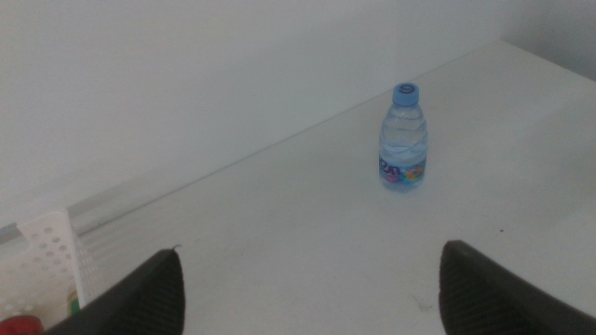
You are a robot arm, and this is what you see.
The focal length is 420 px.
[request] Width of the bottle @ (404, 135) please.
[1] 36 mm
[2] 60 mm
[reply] [2] 60 mm
